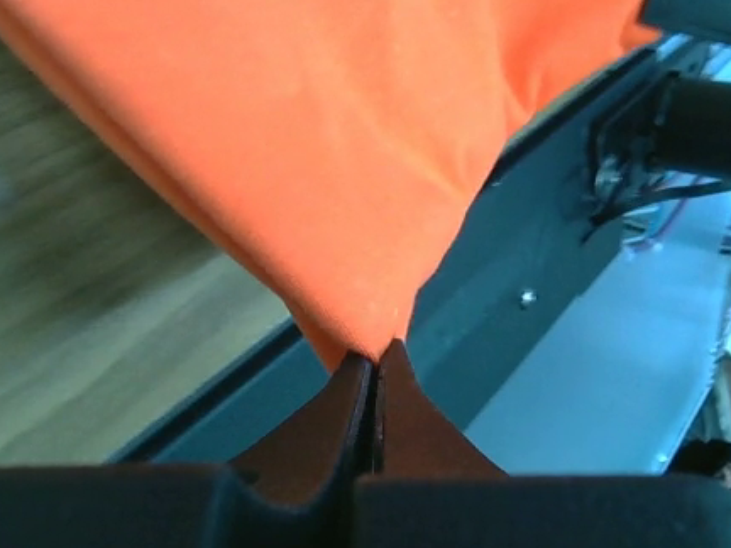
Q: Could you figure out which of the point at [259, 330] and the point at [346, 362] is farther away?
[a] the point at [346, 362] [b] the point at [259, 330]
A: b
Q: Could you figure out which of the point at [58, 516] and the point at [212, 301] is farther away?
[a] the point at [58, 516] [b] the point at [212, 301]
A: b
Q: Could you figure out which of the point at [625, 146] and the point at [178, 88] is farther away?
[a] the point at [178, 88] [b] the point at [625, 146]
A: b
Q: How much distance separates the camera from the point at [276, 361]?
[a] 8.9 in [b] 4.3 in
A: a
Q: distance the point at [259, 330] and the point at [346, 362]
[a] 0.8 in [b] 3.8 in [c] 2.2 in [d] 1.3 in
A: b
